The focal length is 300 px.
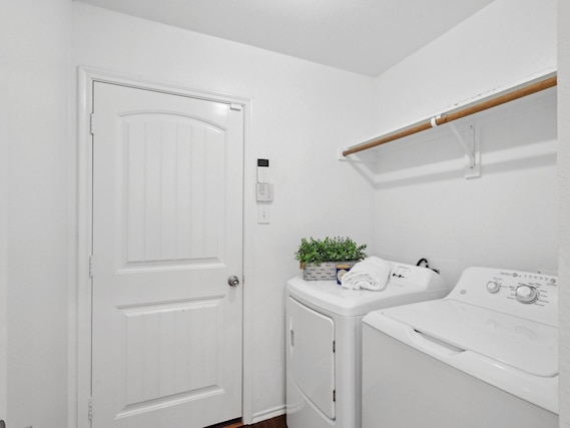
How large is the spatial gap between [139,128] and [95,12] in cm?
64

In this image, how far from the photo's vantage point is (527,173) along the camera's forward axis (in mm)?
1380

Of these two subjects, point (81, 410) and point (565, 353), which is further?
point (81, 410)

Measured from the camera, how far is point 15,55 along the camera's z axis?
899mm

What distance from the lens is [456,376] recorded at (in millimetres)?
881

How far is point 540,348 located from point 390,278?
89cm

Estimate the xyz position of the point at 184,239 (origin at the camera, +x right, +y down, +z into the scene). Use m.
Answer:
(-0.60, 0.15, 1.81)

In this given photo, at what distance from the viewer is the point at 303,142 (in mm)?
2129

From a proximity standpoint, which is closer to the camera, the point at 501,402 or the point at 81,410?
the point at 501,402

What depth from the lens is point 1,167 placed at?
0.61 meters

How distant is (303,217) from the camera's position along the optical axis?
2117mm

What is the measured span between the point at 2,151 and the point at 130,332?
1.36 metres

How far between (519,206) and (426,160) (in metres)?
0.64

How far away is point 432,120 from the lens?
4.93 feet

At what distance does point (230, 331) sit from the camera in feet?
6.23

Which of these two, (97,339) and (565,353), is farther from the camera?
(97,339)

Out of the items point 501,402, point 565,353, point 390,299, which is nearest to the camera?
point 565,353

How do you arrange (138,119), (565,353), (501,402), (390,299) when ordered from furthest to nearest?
1. (138,119)
2. (390,299)
3. (501,402)
4. (565,353)

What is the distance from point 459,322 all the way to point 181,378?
1.55 metres

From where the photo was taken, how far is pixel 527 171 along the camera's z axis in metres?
1.38

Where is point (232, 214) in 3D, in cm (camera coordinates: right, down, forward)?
(-33, 0, 192)

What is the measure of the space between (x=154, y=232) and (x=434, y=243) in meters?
1.72

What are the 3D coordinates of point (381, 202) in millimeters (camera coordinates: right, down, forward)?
(763, -87, 2303)
